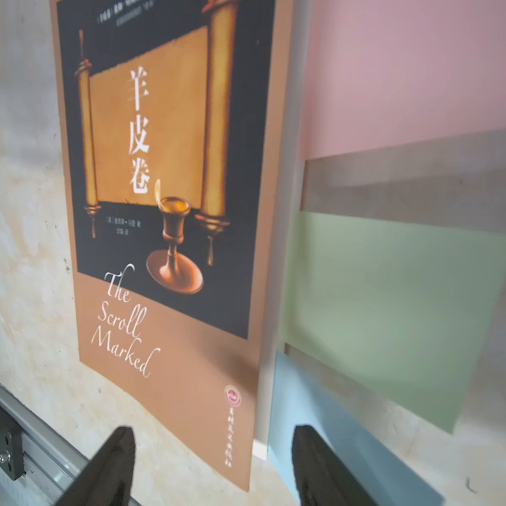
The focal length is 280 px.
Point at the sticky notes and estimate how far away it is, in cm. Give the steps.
Position in the image: (394, 315)
Edge pixels: (358, 382), (408, 223)
Span in pixels = √((408 − 358)² + (382 − 223)²) = 167 px
Physical span ≈ 6.1 cm
Depth = focal length × physical span ÷ span in pixels = 280 × 6.1 ÷ 167 = 10.2 cm
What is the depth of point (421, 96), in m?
0.090
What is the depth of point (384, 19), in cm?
9.1
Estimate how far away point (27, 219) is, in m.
0.227
